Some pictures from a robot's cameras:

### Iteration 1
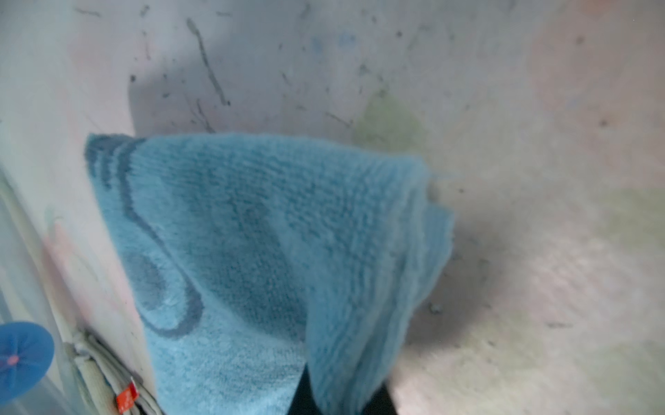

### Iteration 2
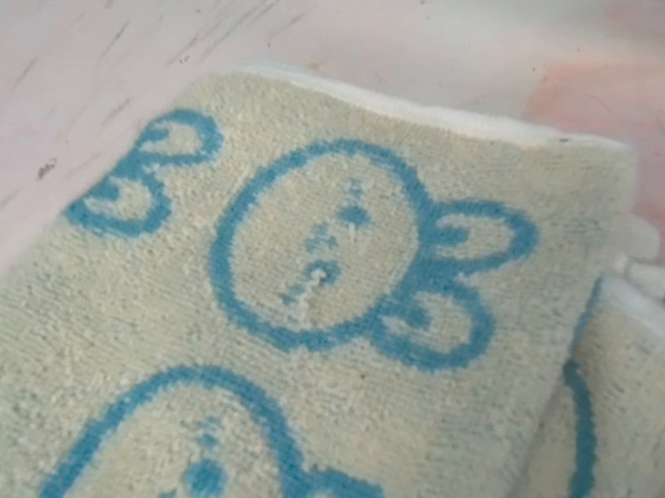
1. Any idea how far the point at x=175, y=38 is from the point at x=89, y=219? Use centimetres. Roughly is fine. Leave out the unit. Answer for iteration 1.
15
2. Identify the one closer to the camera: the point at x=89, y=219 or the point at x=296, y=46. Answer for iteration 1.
point at x=296, y=46
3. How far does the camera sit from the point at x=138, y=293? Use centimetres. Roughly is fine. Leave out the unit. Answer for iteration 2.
13
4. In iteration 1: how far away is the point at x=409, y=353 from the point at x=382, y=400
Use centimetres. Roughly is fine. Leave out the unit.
3
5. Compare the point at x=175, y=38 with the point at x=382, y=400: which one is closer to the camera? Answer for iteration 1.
point at x=382, y=400
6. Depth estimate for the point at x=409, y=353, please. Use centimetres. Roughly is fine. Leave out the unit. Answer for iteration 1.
9
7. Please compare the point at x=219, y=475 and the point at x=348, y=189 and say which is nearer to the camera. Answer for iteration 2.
point at x=219, y=475
